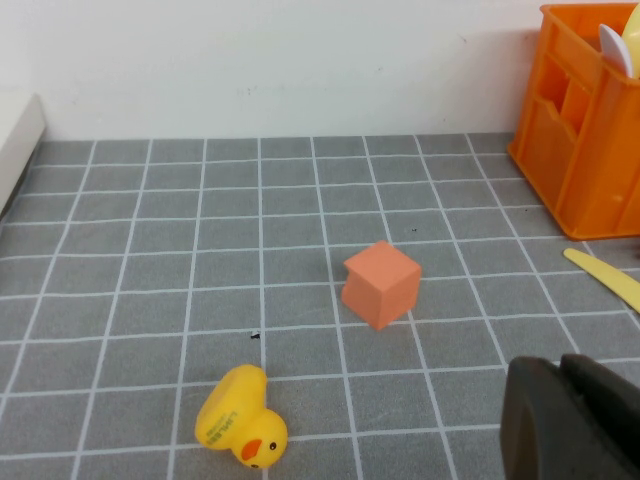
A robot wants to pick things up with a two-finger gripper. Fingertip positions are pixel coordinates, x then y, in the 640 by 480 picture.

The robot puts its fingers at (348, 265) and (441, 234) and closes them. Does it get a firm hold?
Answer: No

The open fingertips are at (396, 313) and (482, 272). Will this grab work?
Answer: No

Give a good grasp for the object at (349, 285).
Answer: [[314, 286], [446, 303]]

